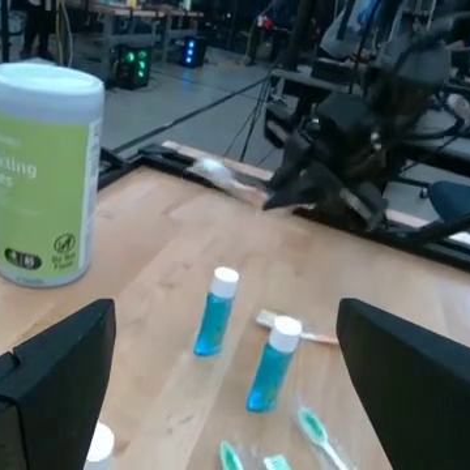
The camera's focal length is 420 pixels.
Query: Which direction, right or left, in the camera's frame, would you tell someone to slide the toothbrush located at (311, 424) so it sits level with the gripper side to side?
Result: left
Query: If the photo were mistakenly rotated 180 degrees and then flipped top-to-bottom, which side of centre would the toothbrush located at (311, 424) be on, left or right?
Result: left
